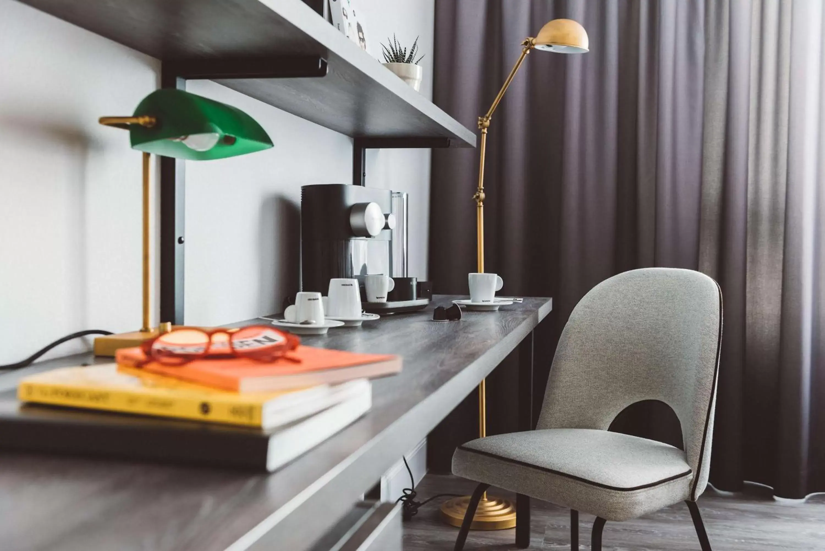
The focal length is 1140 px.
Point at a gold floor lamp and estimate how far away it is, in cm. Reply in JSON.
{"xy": [561, 44], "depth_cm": 268.4}
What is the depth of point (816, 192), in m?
3.153
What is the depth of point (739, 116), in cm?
318.8
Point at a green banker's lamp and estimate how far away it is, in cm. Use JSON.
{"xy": [179, 140], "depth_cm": 142.5}
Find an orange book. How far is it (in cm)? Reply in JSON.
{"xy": [273, 370], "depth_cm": 102.0}
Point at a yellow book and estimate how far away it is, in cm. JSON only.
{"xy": [176, 396], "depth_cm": 99.8}
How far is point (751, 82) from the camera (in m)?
3.221
